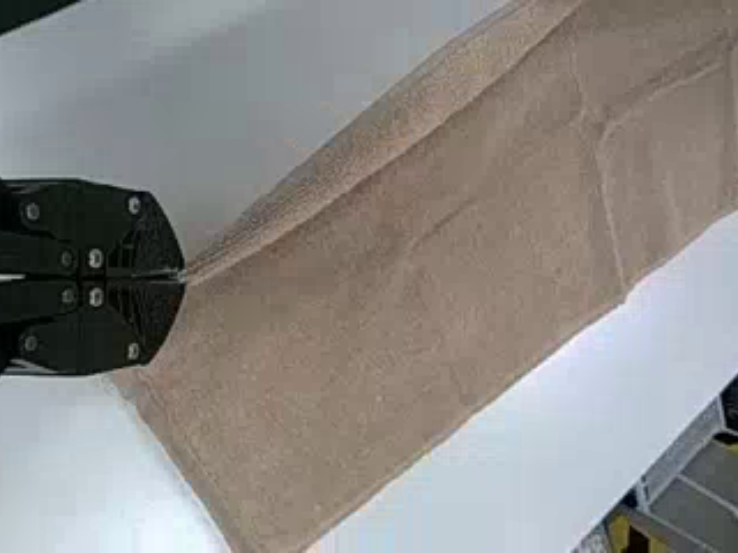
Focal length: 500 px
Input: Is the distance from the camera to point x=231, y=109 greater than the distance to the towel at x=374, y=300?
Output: No.
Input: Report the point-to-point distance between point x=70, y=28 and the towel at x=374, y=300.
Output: 22.9 cm.
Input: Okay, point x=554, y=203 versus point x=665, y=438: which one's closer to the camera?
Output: Point x=554, y=203.
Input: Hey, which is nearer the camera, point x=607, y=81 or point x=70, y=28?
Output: Point x=70, y=28.
